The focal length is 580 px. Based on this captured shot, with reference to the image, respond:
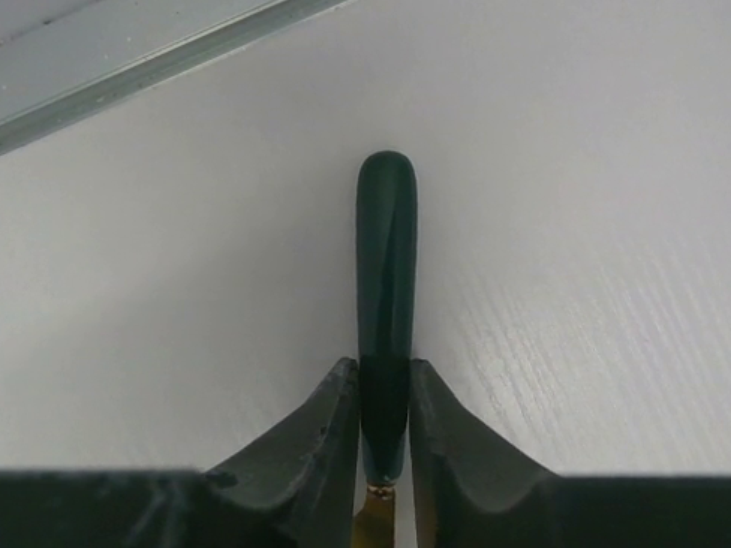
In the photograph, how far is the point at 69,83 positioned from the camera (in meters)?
0.154

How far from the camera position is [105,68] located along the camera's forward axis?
153 millimetres

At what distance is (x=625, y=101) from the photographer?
0.145 m

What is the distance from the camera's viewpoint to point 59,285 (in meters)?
0.151

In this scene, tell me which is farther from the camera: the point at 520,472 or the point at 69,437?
the point at 69,437

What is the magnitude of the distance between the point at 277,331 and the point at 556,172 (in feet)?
0.264

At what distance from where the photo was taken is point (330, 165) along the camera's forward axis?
14.8cm

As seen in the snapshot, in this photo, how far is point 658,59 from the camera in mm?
144

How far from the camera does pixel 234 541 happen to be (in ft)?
0.141

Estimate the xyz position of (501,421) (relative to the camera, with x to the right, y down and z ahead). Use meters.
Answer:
(0.035, 0.038, 0.145)

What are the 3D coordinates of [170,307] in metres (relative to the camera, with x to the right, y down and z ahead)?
(-0.049, 0.009, 0.149)

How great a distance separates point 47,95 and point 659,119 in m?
0.155

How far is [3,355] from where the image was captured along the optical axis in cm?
15.1

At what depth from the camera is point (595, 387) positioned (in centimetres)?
14.4

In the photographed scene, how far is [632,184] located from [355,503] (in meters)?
0.105

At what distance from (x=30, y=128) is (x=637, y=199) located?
0.155 m

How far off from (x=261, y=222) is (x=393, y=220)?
0.119 feet

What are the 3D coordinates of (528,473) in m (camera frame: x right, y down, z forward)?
(0.022, 0.027, 0.076)

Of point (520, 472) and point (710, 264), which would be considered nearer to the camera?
point (520, 472)

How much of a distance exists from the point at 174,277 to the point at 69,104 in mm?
52
